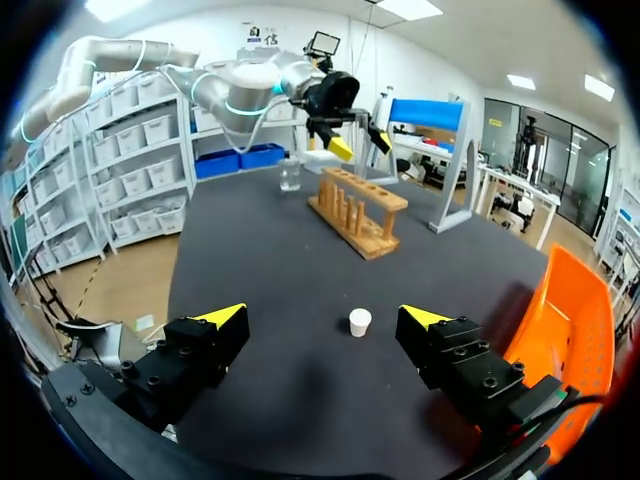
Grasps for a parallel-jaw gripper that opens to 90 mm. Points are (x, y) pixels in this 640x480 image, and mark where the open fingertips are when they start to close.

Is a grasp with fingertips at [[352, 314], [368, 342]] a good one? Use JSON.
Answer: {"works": true}

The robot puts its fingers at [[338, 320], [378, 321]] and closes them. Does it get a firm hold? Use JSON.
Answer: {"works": true}

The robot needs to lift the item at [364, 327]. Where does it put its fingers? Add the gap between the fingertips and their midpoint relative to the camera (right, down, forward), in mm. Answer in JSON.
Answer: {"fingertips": [[338, 324], [378, 331]], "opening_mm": 42, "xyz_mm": [35, 99, 203]}

